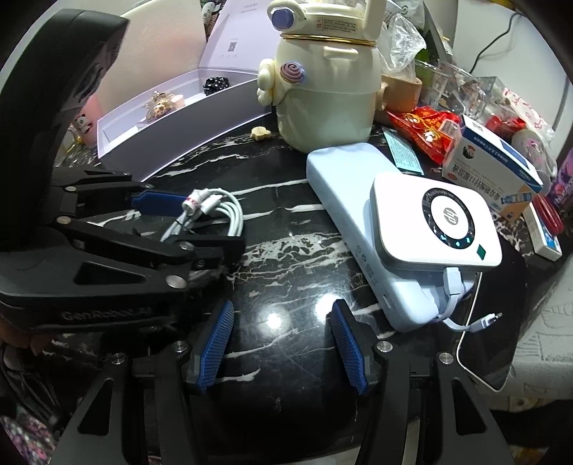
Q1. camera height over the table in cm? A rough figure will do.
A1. 13

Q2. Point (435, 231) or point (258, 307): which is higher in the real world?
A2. point (435, 231)

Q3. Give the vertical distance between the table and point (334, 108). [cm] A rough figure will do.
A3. 6

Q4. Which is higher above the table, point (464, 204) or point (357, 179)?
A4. point (464, 204)

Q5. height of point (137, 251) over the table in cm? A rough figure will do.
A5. 7

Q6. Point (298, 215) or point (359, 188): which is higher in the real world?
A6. point (359, 188)

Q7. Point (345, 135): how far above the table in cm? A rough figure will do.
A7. 4

